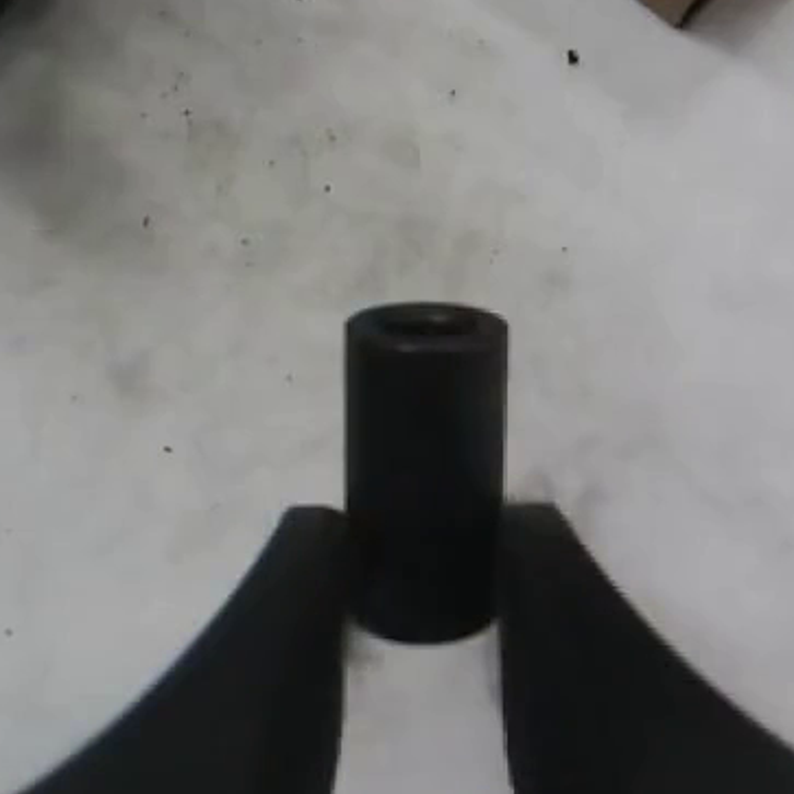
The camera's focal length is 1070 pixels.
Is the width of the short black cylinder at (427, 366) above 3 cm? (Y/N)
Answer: N.
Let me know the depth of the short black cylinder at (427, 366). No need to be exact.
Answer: Its depth is about 11 cm.
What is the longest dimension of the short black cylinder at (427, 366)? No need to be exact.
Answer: It comes to about 4 cm.
